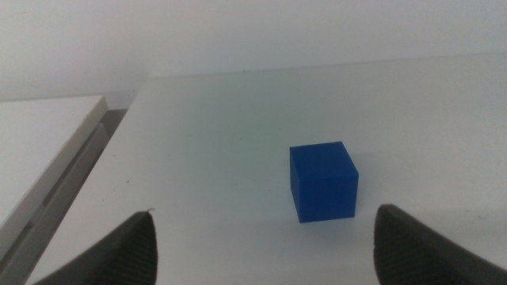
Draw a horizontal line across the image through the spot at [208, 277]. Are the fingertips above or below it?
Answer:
above
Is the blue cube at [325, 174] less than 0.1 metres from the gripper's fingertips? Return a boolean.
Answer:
false
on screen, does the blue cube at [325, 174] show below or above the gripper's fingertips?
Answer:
above
